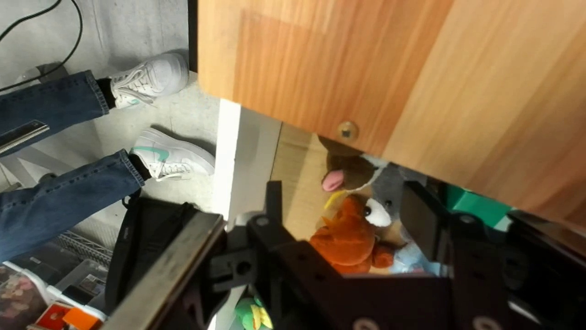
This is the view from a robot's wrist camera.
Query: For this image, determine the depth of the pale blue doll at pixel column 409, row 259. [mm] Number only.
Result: 263
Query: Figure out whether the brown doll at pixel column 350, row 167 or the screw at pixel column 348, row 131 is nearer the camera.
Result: screw
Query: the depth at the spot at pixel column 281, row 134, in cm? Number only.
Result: 24.9
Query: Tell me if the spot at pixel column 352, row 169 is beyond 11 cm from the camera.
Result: yes
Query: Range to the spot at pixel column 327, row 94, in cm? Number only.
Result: 11.9
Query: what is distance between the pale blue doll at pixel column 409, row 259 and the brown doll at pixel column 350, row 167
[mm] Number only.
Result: 100
